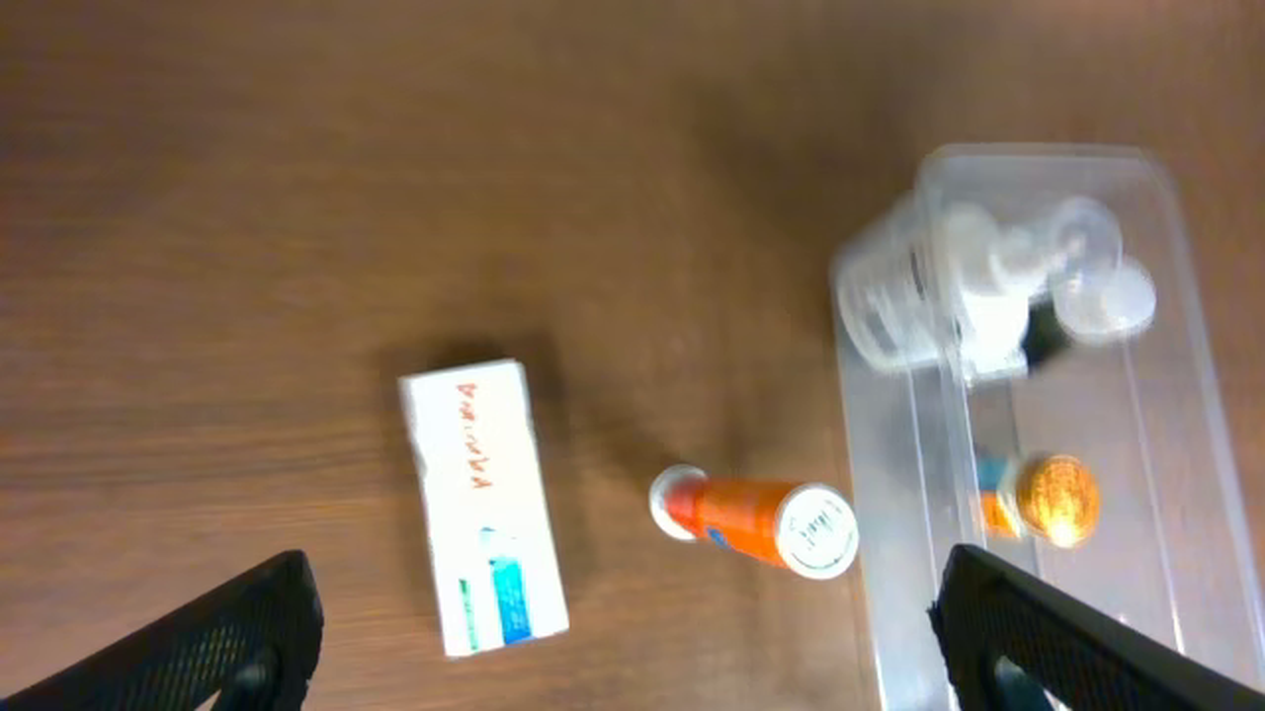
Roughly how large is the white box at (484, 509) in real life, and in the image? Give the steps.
Real span ≈ 12.2 cm
Edges: (459, 367), (508, 643)
Apparent span = √((508 − 459)² + (643 − 367)²) = 280 px
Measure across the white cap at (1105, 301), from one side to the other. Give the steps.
Real span ≈ 2.7 cm
Edges: (1095, 277), (1121, 339)
Apparent span = √((1121 − 1095)² + (339 − 277)²) = 67 px
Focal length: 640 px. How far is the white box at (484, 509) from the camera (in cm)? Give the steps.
Distance = focal length × real span ÷ apparent span = 640 × 12.2 ÷ 280 = 27.9 cm
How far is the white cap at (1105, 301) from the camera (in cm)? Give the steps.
Distance = focal length × real span ÷ apparent span = 640 × 2.7 ÷ 67 = 25.8 cm
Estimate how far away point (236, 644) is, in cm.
7.6
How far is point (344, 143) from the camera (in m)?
0.320
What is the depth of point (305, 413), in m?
0.297
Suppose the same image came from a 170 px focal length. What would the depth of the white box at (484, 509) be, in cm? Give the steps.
Distance = focal length × real span ÷ apparent span = 170 × 12.2 ÷ 280 = 7.4 cm
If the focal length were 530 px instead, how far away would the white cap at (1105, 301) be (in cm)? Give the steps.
Distance = focal length × real span ÷ apparent span = 530 × 2.7 ÷ 67 = 21.4 cm
